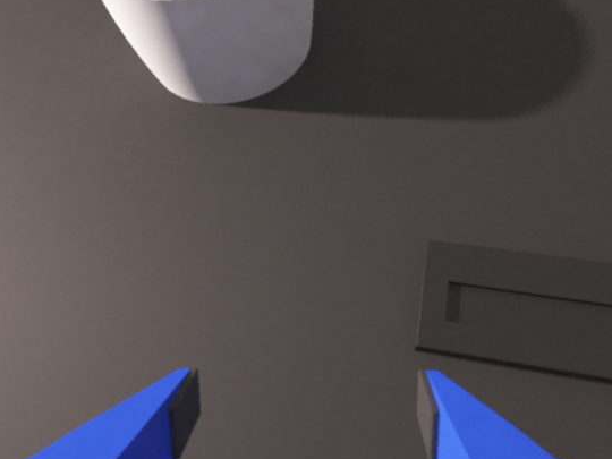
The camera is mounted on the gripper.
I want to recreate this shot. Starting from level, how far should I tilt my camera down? 61 deg
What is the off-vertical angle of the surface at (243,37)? 3 deg
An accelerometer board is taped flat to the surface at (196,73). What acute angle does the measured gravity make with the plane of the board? 7 deg
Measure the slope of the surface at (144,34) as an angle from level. 87 deg
